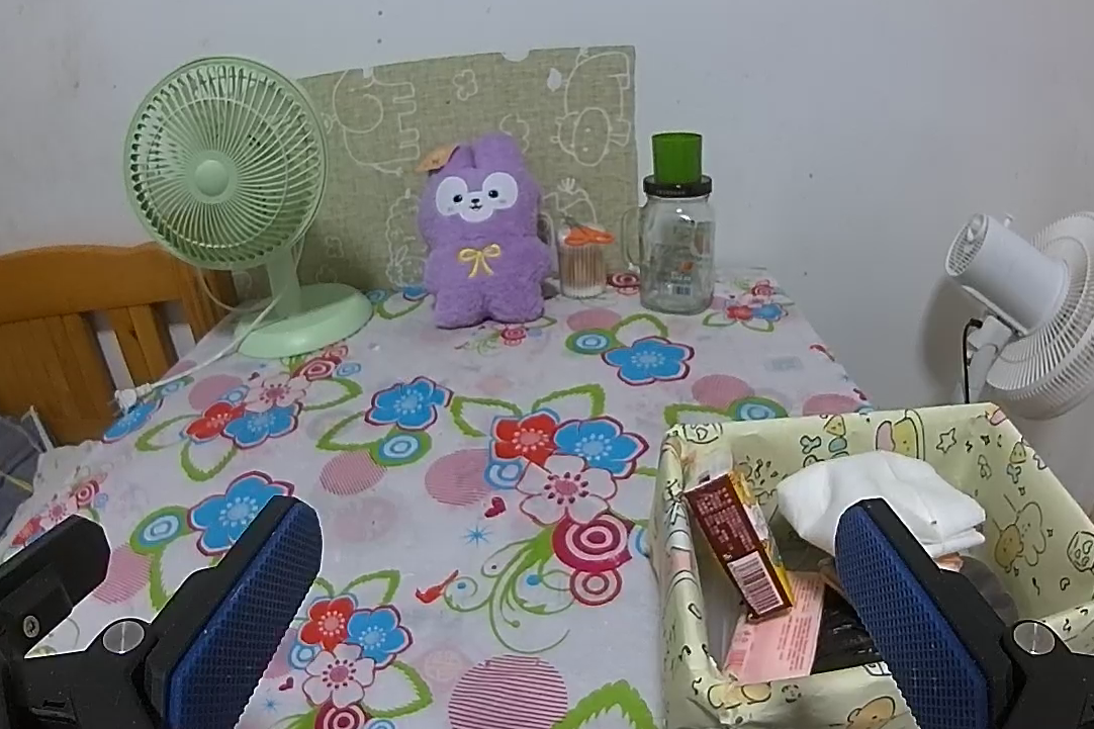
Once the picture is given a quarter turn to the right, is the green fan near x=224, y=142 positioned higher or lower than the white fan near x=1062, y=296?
higher
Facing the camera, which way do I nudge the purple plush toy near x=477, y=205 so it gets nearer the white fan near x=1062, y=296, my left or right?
left
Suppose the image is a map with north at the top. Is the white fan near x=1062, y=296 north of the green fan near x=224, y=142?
no
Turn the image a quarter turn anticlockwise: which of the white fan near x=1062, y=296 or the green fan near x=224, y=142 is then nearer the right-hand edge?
the white fan
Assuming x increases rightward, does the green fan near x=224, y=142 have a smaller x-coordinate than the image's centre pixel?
yes
